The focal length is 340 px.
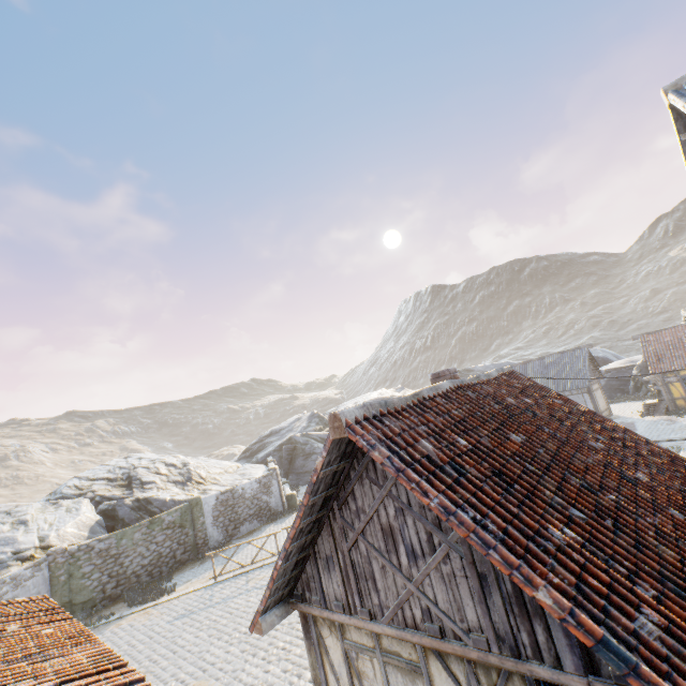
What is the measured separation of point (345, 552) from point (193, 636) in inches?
419

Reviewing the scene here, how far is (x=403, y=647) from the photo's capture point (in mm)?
4848

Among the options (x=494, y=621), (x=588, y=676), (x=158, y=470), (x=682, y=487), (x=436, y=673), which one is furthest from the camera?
(x=158, y=470)

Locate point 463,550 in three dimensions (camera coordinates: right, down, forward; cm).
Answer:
(139, 239, 396)

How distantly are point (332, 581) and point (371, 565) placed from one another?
940mm

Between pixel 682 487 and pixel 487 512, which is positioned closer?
pixel 487 512

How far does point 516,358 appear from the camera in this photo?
7825 centimetres

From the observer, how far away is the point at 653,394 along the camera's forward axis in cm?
3120

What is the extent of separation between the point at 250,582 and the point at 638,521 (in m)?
15.0

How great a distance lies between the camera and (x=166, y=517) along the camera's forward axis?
18922 mm

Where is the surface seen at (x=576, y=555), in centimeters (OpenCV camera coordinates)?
(231, 211, 340)

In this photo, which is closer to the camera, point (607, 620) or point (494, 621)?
point (607, 620)

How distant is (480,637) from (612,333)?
86.3 m

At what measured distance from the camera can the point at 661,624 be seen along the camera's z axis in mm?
2979

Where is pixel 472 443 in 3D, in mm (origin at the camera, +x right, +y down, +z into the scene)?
(1861, 1444, 4941)

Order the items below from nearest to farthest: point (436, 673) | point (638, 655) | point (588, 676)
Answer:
point (638, 655) → point (588, 676) → point (436, 673)

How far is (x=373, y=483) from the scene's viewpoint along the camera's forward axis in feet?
15.8

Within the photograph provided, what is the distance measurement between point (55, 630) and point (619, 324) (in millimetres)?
94094

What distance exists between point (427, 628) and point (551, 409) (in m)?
5.56

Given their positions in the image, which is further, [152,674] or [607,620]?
[152,674]

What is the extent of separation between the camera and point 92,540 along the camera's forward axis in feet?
53.9

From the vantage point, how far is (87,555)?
52.9ft

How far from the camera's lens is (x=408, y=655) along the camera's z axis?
480 cm
